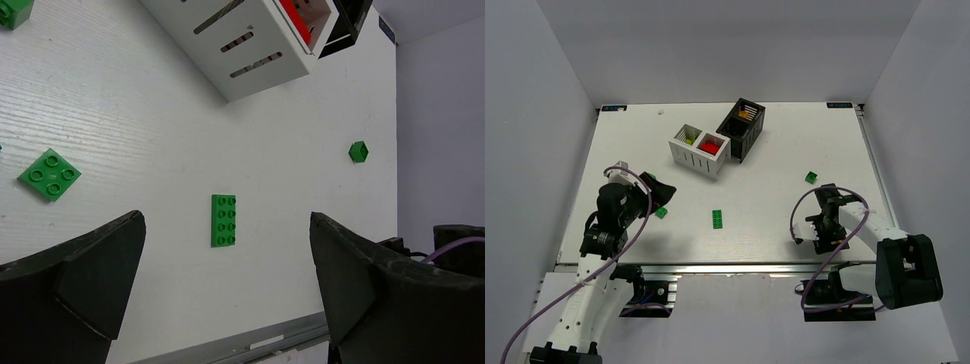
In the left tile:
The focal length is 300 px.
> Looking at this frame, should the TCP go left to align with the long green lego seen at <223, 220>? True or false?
true
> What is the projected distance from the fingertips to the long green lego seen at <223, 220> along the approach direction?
Still 0.118 meters.
